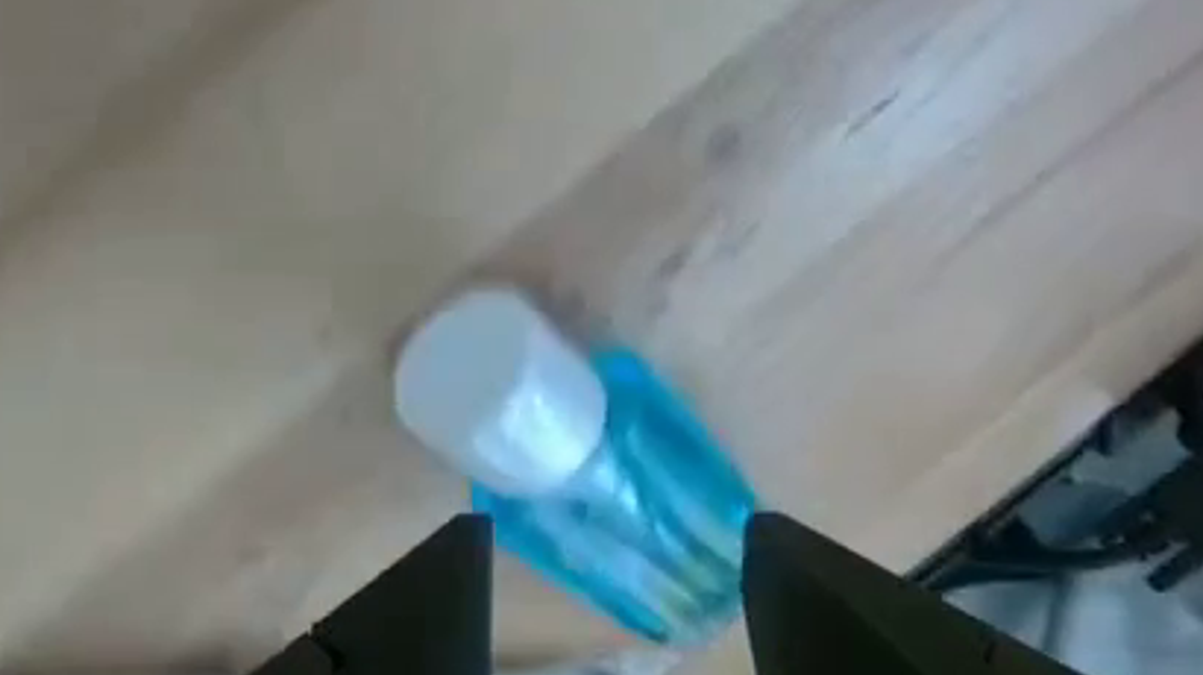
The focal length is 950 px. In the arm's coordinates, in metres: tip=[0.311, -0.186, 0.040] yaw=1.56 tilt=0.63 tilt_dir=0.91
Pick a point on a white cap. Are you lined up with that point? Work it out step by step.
White cap: pixel (497, 382)
Where the gripper would land if lowered straight down: (496, 403)
Error right in the picture ≈ 0.001 m
Error up in the picture ≈ 0.002 m
Picture right, in the arm's axes = (cos(yaw), sin(yaw)) = (cos(1.56), sin(1.56)) = (0.011, 1.000)
Picture up, in the arm's axes = (-sin(yaw), cos(yaw)) = (-1.000, 0.011)
Move = error right * picture right + error up * picture up = 0.001 * (0.011, 1.000) + 0.002 * (-1.000, 0.011) = (-0.002, 0.001) m
New position = tip + move = (0.311, -0.186) + (-0.002, 0.001) = (0.309, -0.185) m
Length of the move = sqrt((-0.002)^2 + 0.001^2) = 0.002 m
Lined up (within 0.02 m)? 0.002 < 0.02, so yes
